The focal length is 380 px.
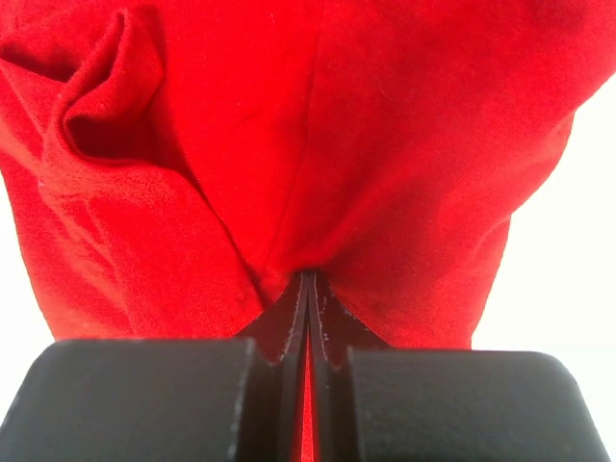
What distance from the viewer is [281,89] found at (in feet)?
0.40

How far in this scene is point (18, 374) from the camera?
9.20 inches

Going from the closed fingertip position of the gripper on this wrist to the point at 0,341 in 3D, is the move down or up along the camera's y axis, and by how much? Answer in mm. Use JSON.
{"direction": "down", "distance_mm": 46}

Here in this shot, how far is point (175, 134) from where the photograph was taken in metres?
0.13

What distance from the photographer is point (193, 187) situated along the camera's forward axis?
0.443ft

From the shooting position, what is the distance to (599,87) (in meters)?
0.11

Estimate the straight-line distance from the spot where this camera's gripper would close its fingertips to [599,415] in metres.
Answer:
0.13

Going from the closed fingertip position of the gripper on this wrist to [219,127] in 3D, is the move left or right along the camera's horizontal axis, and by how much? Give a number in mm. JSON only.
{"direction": "left", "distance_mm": 29}

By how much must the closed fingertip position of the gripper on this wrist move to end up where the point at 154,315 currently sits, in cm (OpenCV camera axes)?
(-6.1, 1.4, 0.1)

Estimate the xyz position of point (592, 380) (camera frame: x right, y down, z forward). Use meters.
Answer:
(0.112, 0.057, 0.147)

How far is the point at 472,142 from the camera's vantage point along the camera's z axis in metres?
0.12

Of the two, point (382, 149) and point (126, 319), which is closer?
point (382, 149)

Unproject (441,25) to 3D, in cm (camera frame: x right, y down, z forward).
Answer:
(3.9, -6.3, 11.1)

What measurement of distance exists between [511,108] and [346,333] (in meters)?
0.09

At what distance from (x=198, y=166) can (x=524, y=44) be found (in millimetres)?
110

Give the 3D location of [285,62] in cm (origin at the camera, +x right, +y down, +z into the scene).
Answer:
(-0.8, -5.5, 11.9)

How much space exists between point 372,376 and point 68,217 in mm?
149

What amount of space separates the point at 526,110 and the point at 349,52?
5.7 cm

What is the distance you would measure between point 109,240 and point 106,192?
0.02m

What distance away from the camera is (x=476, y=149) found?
118 millimetres

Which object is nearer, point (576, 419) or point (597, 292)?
point (576, 419)

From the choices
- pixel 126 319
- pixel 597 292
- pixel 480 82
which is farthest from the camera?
pixel 126 319

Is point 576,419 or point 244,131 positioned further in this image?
point 244,131

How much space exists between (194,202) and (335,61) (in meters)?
0.07

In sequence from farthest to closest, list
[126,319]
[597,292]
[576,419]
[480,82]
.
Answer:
[126,319], [597,292], [480,82], [576,419]

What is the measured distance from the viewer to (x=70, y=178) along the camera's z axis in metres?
0.13

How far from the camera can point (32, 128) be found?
0.14m
